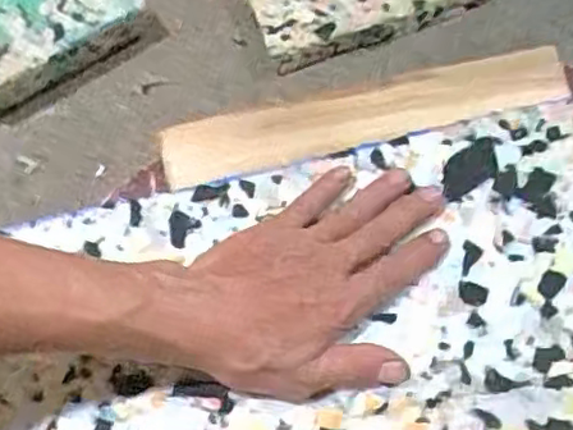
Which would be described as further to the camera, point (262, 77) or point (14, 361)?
point (262, 77)

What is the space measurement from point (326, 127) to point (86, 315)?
0.21 m

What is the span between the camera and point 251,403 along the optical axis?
433 mm

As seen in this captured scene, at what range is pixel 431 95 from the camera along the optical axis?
51.4 centimetres

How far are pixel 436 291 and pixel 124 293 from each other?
0.18 metres

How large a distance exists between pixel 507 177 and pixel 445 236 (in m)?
0.06

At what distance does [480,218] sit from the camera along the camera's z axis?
18.69 inches

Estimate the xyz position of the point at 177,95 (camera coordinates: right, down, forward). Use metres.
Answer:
(-0.091, -0.100, 0.652)

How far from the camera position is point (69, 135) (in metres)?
0.62

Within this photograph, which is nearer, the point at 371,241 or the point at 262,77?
the point at 371,241

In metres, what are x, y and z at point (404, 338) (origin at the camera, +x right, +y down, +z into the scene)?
(0.068, 0.070, 0.445)

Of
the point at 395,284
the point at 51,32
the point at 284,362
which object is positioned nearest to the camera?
the point at 284,362

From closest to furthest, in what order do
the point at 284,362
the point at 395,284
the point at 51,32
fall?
the point at 284,362 → the point at 395,284 → the point at 51,32

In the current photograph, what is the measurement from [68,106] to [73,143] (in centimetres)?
4.1

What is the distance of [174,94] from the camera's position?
25.45 inches

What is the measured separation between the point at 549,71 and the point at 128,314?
33.3 cm

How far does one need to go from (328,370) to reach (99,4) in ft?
1.23

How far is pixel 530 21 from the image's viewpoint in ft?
2.33

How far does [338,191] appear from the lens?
0.48m

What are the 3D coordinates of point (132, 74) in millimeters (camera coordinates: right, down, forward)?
(-130, -118, 658)

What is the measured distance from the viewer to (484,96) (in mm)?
521

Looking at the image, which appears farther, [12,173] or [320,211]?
[12,173]

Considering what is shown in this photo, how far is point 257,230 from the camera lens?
18.14 inches
